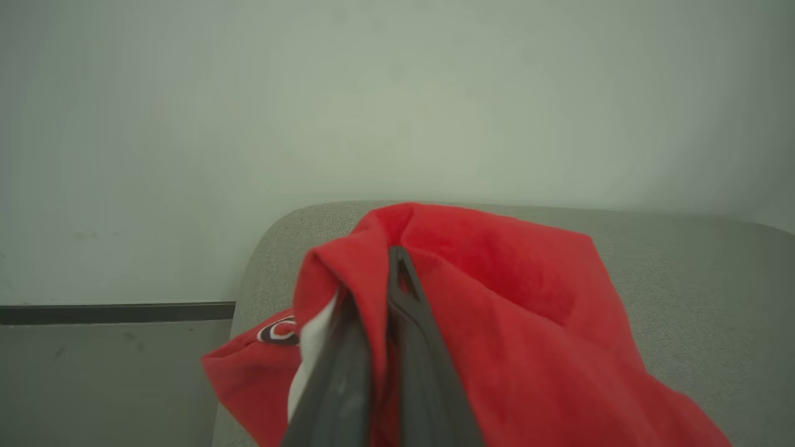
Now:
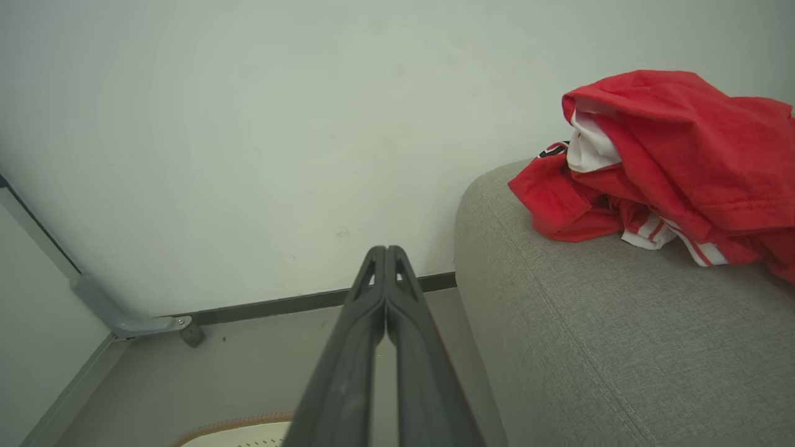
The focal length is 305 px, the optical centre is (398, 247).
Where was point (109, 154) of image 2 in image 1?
out of view
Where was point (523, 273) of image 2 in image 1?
out of view
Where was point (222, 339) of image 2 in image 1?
out of view
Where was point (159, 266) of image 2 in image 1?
out of view
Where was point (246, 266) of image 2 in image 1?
out of view
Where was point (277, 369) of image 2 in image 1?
out of view
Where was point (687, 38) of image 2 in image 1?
[636, 106]
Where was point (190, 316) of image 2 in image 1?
out of view
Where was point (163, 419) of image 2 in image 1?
out of view
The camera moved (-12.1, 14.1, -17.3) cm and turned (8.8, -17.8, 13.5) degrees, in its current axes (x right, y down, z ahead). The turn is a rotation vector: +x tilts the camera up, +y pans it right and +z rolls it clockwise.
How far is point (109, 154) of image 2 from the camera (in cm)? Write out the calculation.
Match in image 1: out of view, so can't triangulate
Depth ≈ 55.4 cm
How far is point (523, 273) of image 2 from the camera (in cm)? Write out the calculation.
Match in image 1: out of view, so can't triangulate
Depth ≈ 32.2 cm
